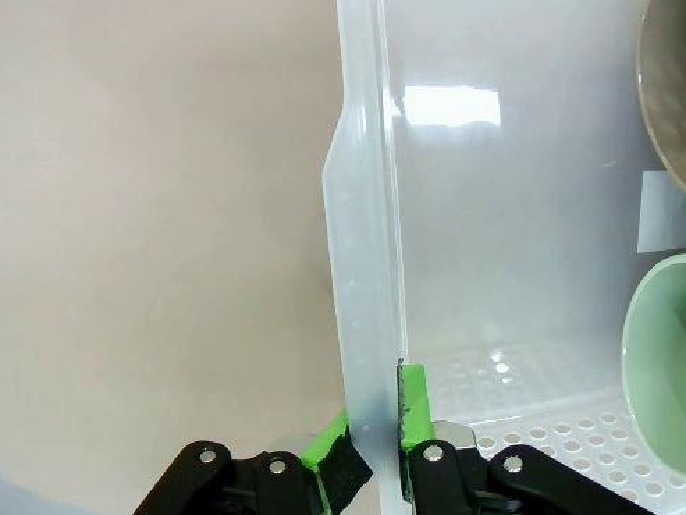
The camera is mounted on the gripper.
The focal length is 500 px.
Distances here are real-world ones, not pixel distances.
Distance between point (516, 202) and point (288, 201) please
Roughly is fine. 0.11 m.
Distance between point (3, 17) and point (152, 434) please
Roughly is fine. 0.28 m.
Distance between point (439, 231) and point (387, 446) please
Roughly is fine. 0.12 m.
